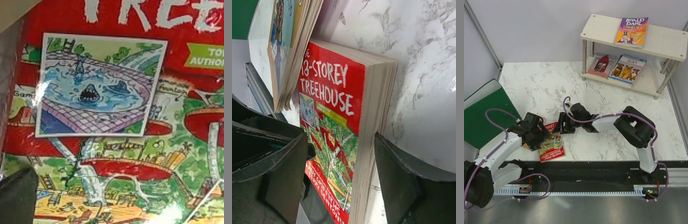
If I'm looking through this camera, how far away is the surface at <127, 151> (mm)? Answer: 153
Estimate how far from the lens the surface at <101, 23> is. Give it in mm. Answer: 121
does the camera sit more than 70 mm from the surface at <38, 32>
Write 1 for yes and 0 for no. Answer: 1
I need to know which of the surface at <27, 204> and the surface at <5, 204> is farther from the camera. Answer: surface at <27, 204>
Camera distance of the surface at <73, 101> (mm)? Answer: 135
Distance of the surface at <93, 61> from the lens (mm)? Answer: 128
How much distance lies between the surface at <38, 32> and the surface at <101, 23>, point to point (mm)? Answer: 18
